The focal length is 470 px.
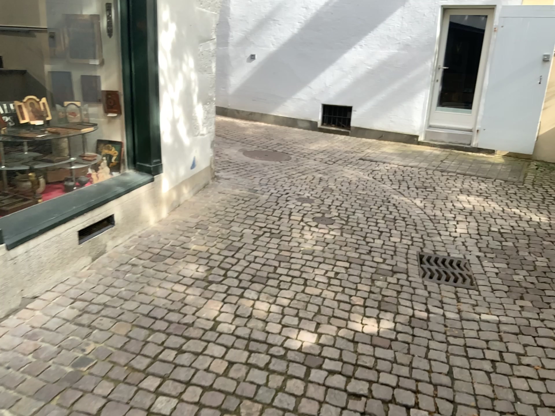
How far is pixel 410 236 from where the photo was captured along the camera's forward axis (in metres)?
4.17

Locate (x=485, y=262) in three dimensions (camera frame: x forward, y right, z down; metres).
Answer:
(3.71, 1.70, 0.43)

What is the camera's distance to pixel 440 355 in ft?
8.00

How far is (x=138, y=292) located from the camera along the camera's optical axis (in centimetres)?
279

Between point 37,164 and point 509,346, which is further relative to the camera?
point 37,164

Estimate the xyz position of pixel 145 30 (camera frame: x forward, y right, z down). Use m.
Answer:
(3.52, -0.97, -1.35)

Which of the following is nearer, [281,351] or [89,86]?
[281,351]

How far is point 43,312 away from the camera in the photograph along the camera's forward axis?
248 cm

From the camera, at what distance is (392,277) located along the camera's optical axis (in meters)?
3.33

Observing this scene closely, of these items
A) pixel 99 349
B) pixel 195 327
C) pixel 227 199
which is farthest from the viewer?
pixel 227 199

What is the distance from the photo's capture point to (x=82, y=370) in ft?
6.80

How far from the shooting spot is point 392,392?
212 cm

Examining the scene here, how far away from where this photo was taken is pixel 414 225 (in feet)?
14.6

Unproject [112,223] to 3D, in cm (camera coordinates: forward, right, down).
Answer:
(327, -113, 11)

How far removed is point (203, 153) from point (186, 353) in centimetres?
304

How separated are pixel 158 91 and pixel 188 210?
112cm

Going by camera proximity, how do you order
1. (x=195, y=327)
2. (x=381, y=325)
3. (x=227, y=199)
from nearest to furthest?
1. (x=195, y=327)
2. (x=381, y=325)
3. (x=227, y=199)

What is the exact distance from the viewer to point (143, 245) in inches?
137

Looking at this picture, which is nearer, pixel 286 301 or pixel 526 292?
pixel 286 301

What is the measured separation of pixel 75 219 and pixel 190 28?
2.23 metres

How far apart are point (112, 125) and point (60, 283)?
145cm

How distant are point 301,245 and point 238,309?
1182mm

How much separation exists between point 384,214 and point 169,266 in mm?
2410
